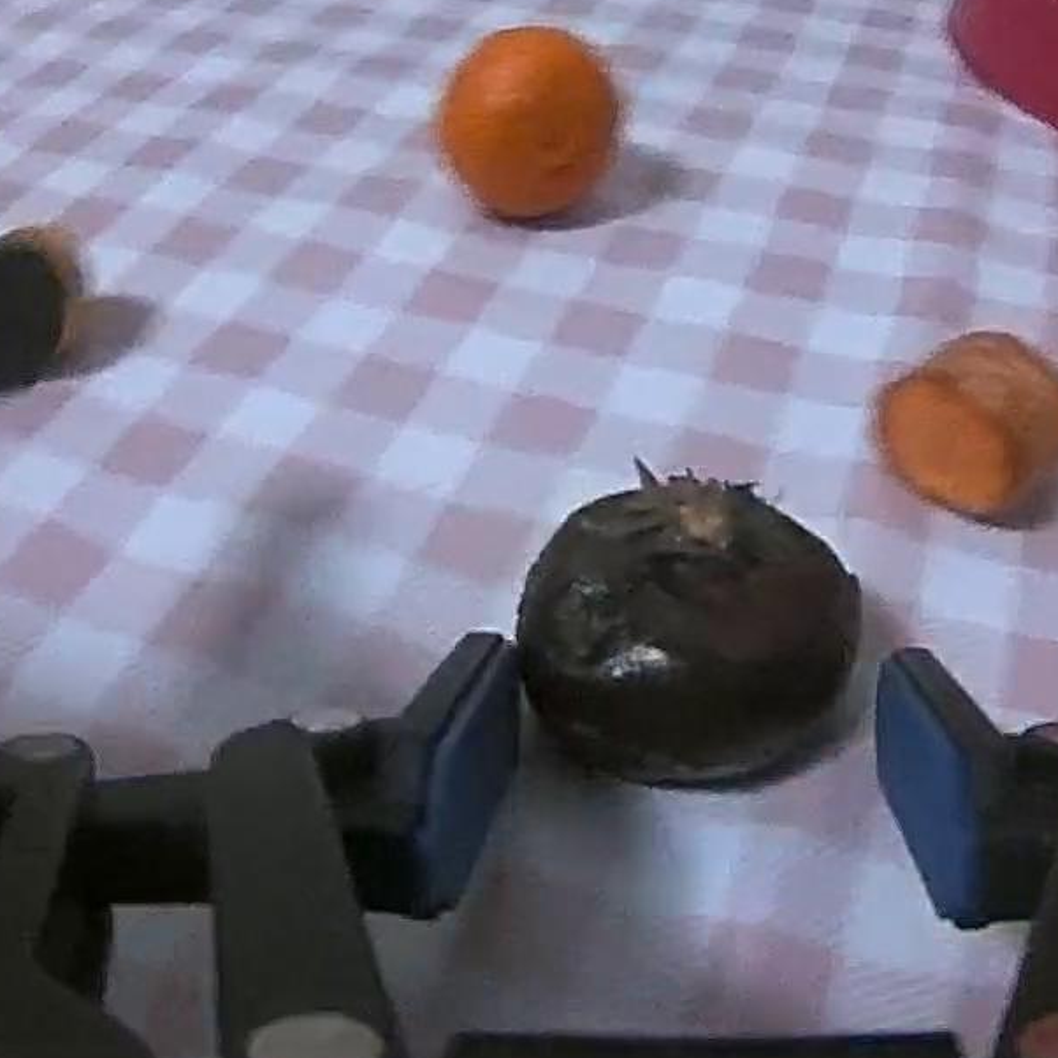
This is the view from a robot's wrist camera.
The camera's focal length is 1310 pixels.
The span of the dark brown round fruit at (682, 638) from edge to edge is 4 cm.
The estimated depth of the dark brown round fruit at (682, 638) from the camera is 13 cm.
